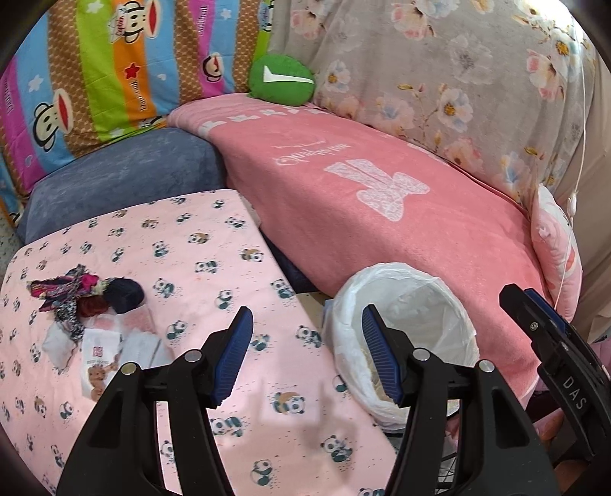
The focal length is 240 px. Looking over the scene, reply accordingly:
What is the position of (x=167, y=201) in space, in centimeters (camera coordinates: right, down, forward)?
(-29.9, -10.1, 43.8)

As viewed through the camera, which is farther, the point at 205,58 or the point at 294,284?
the point at 205,58

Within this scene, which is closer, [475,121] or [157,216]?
[157,216]

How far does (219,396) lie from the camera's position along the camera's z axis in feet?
0.208

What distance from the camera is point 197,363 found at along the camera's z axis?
6.8 centimetres

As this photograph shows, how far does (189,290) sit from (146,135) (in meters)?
0.850

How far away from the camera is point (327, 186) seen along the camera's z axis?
18.96 inches

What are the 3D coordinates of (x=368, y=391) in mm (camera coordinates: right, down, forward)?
(70, 162, 223)

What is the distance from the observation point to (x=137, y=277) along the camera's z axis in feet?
0.961

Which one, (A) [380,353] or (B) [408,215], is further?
(B) [408,215]

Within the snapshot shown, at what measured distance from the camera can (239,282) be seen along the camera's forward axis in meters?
0.330

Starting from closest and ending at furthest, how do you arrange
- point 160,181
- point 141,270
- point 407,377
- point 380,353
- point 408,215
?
point 407,377, point 380,353, point 141,270, point 408,215, point 160,181

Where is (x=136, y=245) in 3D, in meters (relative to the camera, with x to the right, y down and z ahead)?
(-0.296, -0.004, 0.333)

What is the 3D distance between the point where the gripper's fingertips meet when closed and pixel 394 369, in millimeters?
68

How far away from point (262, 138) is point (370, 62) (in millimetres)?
658

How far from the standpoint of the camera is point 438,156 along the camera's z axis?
33.56 inches

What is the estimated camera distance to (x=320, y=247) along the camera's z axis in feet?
1.733

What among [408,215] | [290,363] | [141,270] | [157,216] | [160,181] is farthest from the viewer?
[160,181]

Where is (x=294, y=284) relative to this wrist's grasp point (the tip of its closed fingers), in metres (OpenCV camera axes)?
(-0.031, 0.065, 0.509)

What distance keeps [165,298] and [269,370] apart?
0.175 meters

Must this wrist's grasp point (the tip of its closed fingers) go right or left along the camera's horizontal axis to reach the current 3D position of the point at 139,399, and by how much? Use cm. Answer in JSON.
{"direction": "left", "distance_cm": 5.3}

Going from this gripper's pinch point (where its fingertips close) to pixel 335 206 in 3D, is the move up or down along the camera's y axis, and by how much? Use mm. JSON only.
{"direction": "up", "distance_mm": 117}

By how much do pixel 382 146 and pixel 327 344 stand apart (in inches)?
28.29

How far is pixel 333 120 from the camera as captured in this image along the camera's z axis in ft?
3.043

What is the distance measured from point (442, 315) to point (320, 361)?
25.2 centimetres

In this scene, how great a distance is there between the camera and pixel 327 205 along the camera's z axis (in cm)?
47.3

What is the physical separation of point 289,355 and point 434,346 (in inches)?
10.84
